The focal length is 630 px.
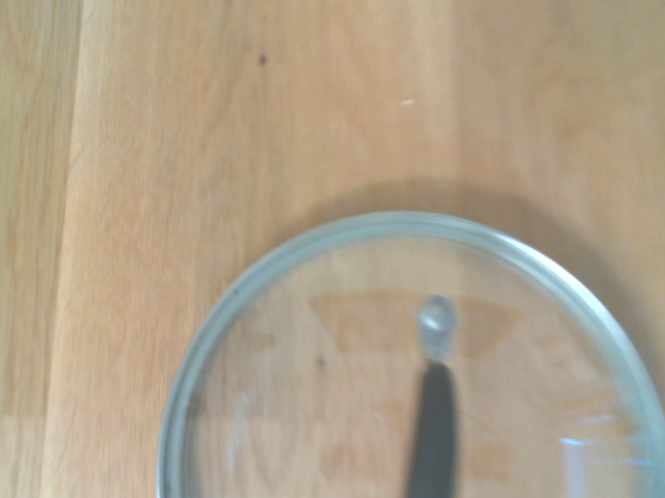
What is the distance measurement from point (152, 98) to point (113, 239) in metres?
0.063

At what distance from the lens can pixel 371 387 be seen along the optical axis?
0.256 metres

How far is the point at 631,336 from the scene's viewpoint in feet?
0.817

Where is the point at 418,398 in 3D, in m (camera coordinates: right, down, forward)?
(0.034, 0.063, 0.254)

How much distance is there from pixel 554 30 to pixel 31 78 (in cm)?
22.5

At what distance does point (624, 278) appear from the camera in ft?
0.828

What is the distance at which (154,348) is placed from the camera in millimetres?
259

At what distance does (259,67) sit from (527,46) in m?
0.114

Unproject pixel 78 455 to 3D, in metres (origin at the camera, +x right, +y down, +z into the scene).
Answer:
(-0.102, 0.085, 0.254)

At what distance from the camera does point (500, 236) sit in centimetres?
25.0

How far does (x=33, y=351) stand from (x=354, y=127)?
0.532 feet

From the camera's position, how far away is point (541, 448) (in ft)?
0.816

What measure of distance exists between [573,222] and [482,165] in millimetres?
43

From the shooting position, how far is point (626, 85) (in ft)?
0.863

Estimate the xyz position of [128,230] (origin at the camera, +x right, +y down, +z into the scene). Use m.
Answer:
(-0.086, -0.005, 0.265)

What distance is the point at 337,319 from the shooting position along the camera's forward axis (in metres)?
0.260

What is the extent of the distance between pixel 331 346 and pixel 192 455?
0.070m

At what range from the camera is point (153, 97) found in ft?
0.900
